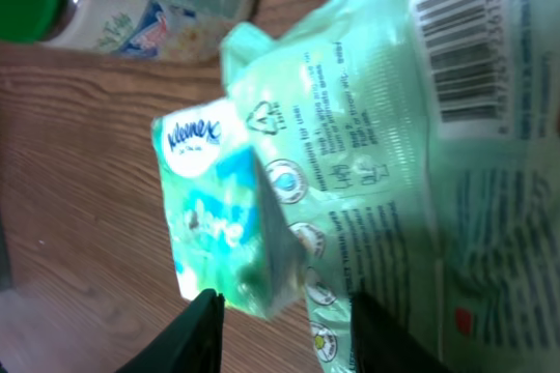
What distance along the pointing axis separates the jaws from the bottle at (172, 30), in centimeters? 4.5
How much do the fingers need to go left or right to get in line with the bottle at (172, 30), in centimeters? Count right as positive. -3.9
Before grasping, in my camera's picture, do I need to go up or down to point straight at the bottle at (172, 30)? up
